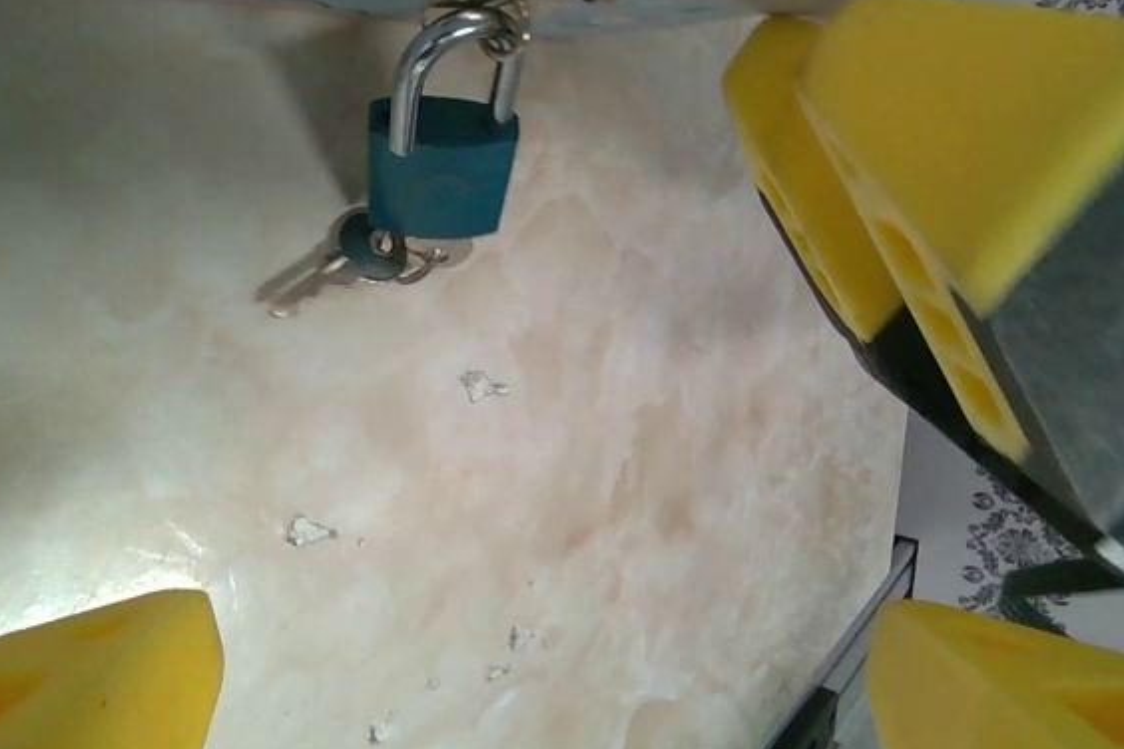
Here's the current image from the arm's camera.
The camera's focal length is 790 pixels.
Looking at the picture, what's the actual width of the padlock?

2.6 centimeters

How far into the scene is the padlock, counting from the camera?

12.9 centimeters

